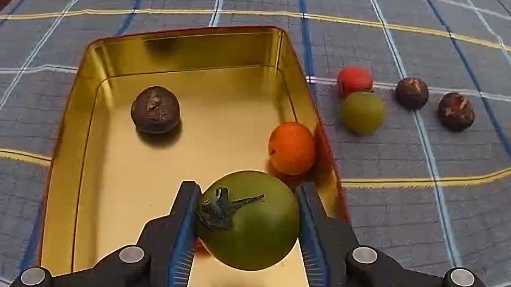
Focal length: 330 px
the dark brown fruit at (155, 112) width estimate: 4.0cm.
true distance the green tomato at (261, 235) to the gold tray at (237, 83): 21.6cm.
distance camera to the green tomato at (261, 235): 10.1cm.
